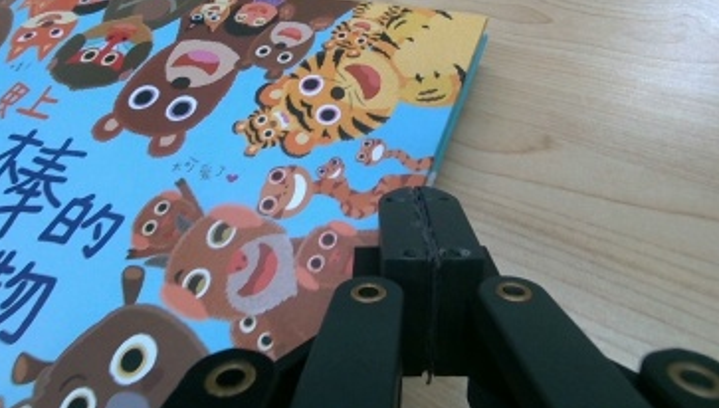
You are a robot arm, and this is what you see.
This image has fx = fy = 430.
how far the spot at pixel 428,270 from the spot at pixel 220,8
Answer in cm. Roughly is fine. Return JSON.
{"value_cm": 16}
how far the spot at pixel 668,300 from the spot at pixel 385,105
Answer in cm. Roughly is fine. Return JSON.
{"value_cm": 10}
how far the spot at pixel 298,359 from the spot at pixel 94,117
Answer in cm. Roughly is fine. Return JSON.
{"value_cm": 15}
Relative to the camera, is the spot at pixel 385,105 farther off than the spot at pixel 94,117? Return JSON.
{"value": false}
Camera distance of the spot at pixel 298,359? Answer in cm. Roughly is fine. Return JSON.
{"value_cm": 6}
Tell me how far into the scene the spot at pixel 668,300 sits, measured from the camera. Answer in cm. Roughly is fine. Return JSON.
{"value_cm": 11}
